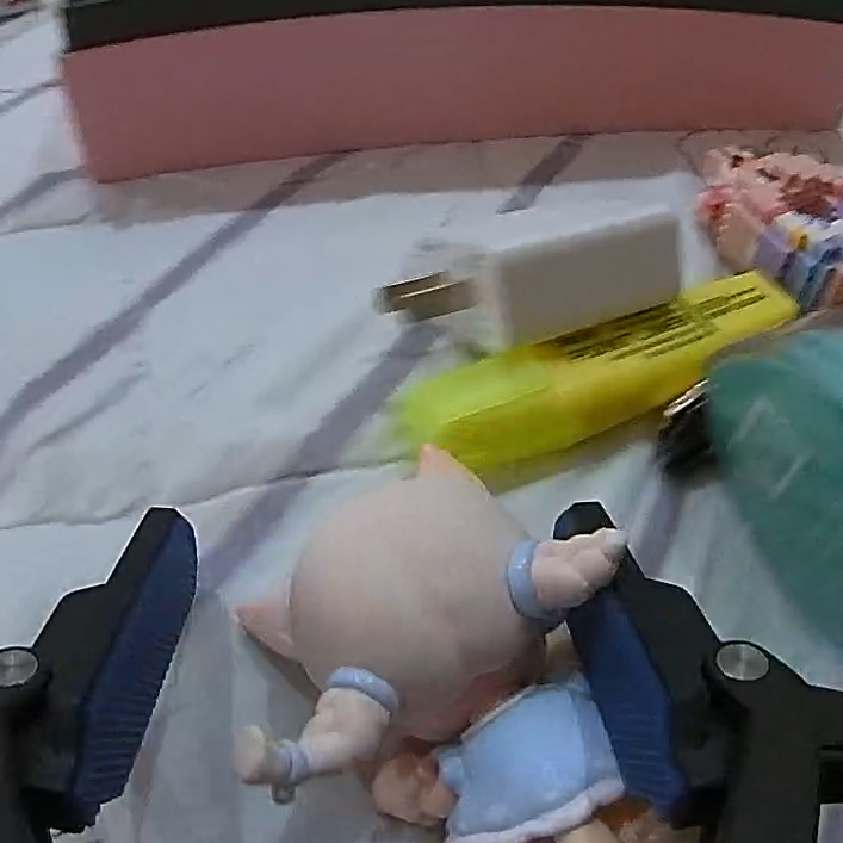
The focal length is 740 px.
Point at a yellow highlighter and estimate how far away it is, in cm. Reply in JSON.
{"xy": [537, 400], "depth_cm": 13.9}
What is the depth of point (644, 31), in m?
0.20
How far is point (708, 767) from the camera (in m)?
0.06
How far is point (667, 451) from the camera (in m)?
0.14
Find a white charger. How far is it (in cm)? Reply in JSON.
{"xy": [503, 281], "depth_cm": 13.9}
